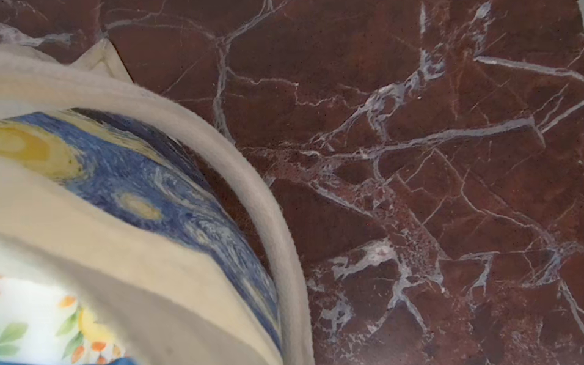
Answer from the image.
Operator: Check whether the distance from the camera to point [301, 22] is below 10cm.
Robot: No.
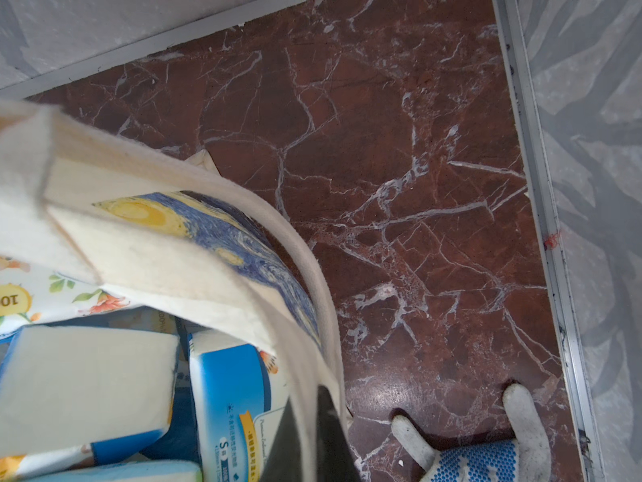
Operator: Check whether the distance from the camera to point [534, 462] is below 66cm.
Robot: Yes.
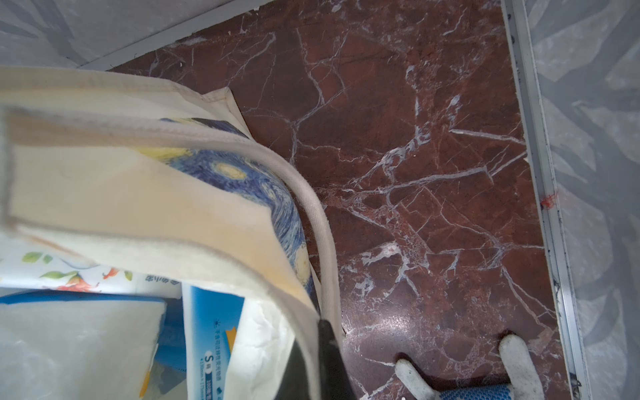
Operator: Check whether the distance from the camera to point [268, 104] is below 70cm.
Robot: Yes.
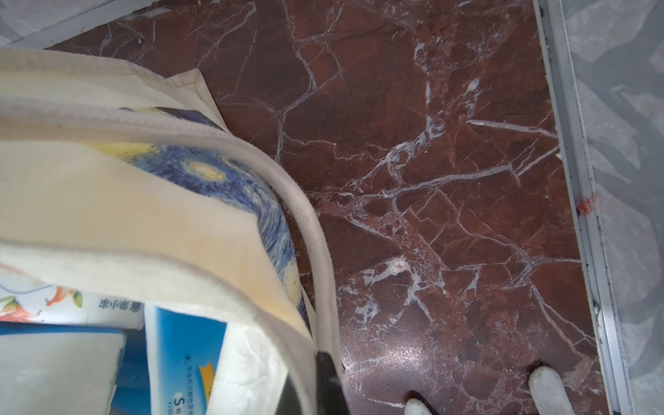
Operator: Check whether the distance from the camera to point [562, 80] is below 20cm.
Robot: No.
